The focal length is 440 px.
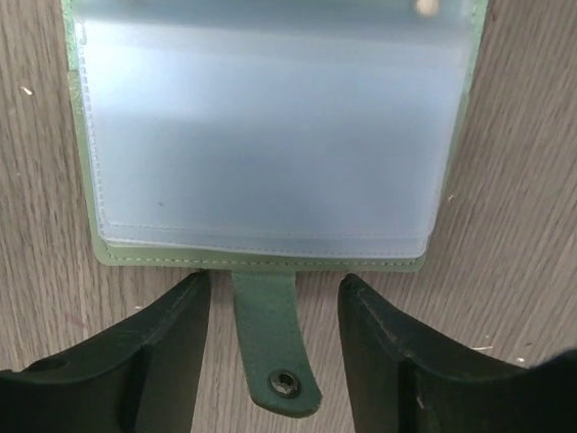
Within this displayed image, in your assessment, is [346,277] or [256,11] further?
[346,277]

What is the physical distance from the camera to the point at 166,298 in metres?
0.115

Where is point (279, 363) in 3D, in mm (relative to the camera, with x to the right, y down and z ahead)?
(-3, 44, 130)

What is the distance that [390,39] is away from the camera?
0.345 ft

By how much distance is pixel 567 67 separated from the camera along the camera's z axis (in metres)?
0.127

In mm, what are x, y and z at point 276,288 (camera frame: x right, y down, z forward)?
(-4, 23, 140)

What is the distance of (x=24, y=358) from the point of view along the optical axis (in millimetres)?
158

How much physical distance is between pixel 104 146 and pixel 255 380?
3.00 inches

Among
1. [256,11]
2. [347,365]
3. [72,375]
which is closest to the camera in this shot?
[72,375]

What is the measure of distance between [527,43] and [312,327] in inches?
4.45

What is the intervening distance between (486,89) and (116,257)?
118mm

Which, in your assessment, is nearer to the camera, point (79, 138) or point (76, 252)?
point (79, 138)

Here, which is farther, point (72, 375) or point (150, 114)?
point (150, 114)

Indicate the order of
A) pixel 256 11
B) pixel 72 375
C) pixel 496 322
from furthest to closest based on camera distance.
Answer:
pixel 496 322, pixel 256 11, pixel 72 375

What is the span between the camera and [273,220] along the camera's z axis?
0.124 metres

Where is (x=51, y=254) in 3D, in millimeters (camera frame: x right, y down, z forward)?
(-75, 12, 138)

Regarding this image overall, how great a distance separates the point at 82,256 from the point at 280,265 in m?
0.064

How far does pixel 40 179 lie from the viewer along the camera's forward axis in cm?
12.6

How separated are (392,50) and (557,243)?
0.100 metres

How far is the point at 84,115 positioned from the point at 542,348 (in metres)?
0.191

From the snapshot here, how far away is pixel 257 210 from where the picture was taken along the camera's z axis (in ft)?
0.402

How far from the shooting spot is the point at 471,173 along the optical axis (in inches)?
5.52

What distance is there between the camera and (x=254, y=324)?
13.7 cm
